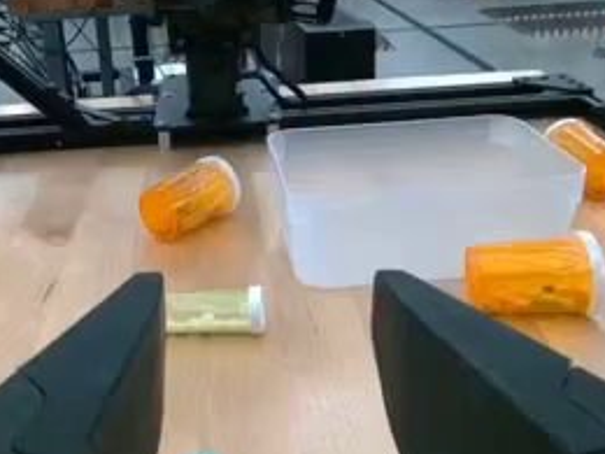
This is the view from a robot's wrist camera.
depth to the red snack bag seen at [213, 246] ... Not in the image.
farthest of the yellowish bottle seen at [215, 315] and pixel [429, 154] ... Pixel [429, 154].
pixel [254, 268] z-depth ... 0.50 m.
